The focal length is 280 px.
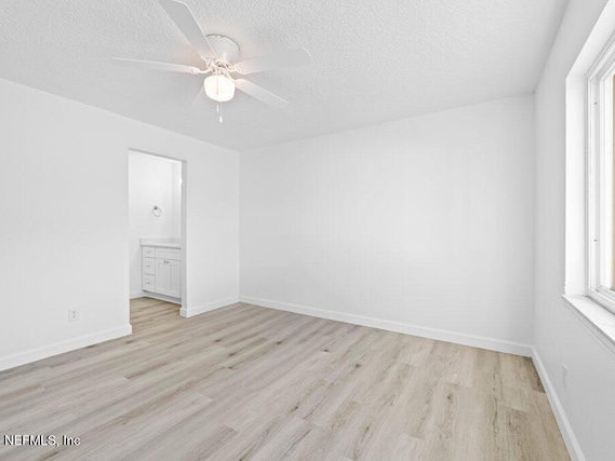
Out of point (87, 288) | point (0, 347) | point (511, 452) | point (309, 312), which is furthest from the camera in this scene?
point (309, 312)

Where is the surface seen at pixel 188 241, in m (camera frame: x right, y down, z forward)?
(-1.59, 0.14, 3.77)

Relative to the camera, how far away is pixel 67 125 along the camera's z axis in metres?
2.64

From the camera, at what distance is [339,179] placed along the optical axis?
3571 mm

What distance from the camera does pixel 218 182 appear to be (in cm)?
419

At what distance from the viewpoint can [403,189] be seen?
3.14 metres

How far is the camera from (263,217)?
14.0 ft

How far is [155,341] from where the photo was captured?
2.87m

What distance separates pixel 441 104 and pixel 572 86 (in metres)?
1.23

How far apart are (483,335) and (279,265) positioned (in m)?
2.54

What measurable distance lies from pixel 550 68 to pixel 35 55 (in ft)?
11.6

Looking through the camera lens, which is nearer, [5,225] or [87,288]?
[5,225]

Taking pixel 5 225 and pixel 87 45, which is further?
pixel 5 225

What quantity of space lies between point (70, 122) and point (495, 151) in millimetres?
4002

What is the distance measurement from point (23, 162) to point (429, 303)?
3.98 m

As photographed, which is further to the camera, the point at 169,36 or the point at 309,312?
the point at 309,312

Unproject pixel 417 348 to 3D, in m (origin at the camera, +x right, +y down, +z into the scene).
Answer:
(1.06, 1.13, 2.74)

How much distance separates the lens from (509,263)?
8.62 ft

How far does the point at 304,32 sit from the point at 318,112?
1.23m

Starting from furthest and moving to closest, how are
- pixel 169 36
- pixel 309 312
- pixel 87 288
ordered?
1. pixel 309 312
2. pixel 87 288
3. pixel 169 36

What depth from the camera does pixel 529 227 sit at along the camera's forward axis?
2547mm

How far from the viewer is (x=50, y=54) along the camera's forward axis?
1.94 m

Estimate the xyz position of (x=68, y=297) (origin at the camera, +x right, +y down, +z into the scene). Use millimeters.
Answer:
(-2249, 631, 2654)
